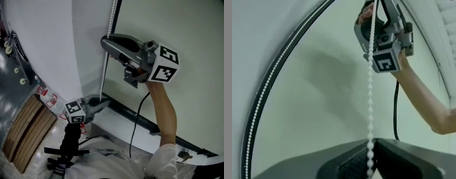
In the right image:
What's the depth to the spot at x=354, y=91? A rough figure will do. Answer: 330 millimeters.
What's the depth to the spot at x=285, y=125? A rough figure will do. Answer: 224 millimeters.
What's the depth to the spot at x=441, y=107? A rough figure will do. Answer: 216 millimeters.
What's the depth to the spot at x=441, y=65? A rough figure will do. Answer: 1187 millimeters.
What's the depth to the spot at x=391, y=105? A rough figure will do. Answer: 410 millimeters.
What's the depth to the spot at x=413, y=22? A rough figure will do. Answer: 824 millimeters.
What is the Euclidean distance between the spot at x=285, y=125 and the spot at x=391, y=105? A rough figure will do. Answer: 381 millimeters.
Let me know the depth of the spot at x=365, y=18. A rough figure will do. Answer: 185 millimeters.
